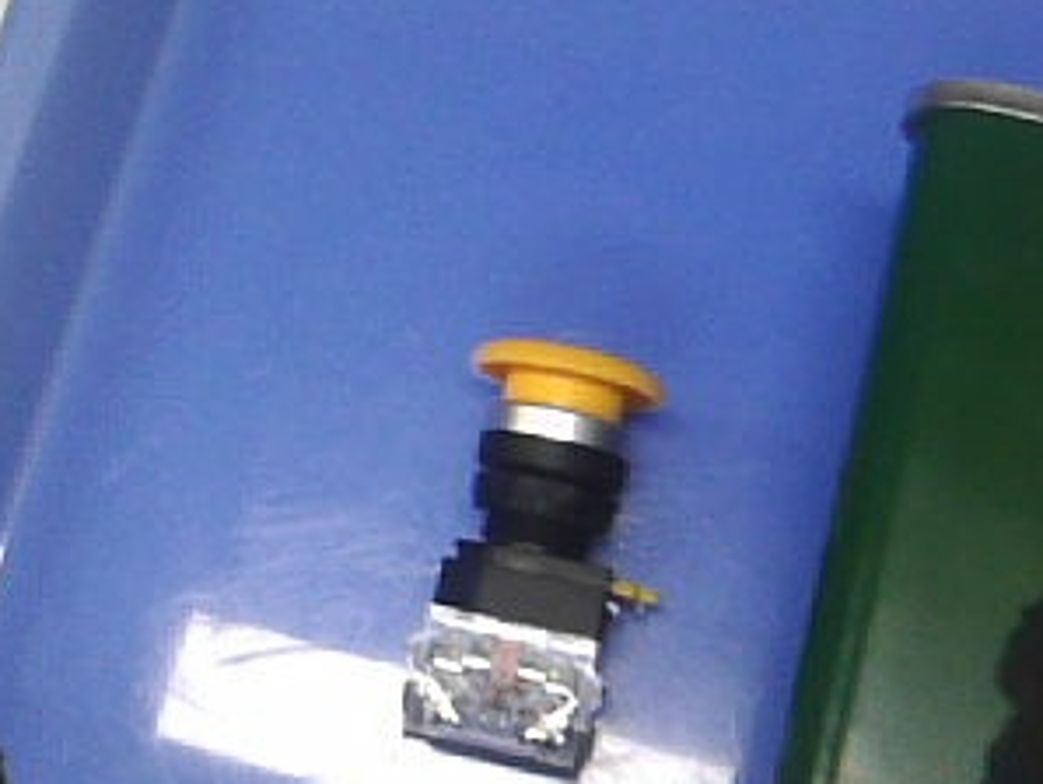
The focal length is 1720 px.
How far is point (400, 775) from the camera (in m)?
0.333
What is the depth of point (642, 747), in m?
0.331
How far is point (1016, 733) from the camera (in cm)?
11.4
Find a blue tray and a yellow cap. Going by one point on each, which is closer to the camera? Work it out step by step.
Blue tray: at (456, 12), depth ≈ 37.6 cm
Yellow cap: at (540, 372), depth ≈ 32.0 cm
Depths: 32.0 < 37.6
Answer: yellow cap
